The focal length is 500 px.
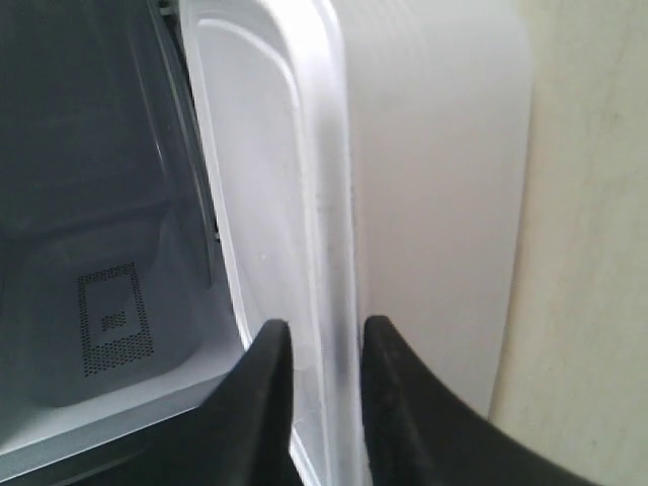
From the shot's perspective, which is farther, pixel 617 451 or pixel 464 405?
pixel 617 451

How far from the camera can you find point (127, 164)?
0.525 meters

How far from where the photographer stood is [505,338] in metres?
0.163

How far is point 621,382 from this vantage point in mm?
124

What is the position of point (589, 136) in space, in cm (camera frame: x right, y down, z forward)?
(6.0, -1.9, 11.4)

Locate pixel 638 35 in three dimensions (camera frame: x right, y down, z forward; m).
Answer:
(0.061, -0.036, 0.097)

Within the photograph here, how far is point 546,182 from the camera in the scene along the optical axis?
13.0 centimetres

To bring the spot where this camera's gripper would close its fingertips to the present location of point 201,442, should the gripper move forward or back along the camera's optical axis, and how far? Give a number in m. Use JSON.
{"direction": "back", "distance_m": 0.052}

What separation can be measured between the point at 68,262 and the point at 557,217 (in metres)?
0.499

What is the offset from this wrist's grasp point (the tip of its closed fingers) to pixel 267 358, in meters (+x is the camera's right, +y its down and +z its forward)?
(-0.010, -0.006, -0.025)

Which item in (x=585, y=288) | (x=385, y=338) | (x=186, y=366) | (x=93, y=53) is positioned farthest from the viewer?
(x=93, y=53)

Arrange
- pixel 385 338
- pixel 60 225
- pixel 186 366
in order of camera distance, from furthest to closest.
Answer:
pixel 60 225 → pixel 186 366 → pixel 385 338

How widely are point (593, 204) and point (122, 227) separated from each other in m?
0.505

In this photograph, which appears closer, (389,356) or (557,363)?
(389,356)

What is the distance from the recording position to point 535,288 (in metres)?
0.144

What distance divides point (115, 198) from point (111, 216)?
1.9 cm

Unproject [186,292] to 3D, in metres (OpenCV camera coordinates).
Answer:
(-0.124, 0.065, 0.461)

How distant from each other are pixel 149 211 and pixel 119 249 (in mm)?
52

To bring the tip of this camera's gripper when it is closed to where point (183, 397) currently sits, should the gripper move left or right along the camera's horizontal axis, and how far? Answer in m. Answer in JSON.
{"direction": "left", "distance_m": 0.098}

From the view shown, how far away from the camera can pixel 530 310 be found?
0.149 m

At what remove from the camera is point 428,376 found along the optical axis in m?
0.090

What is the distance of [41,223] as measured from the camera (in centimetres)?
51.2

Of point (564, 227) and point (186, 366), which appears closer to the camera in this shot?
point (564, 227)

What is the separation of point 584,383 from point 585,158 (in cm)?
6.2

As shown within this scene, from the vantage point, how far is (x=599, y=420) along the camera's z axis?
13.5cm

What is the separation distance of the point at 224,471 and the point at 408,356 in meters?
0.046

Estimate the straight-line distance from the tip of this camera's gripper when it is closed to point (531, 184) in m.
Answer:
0.072
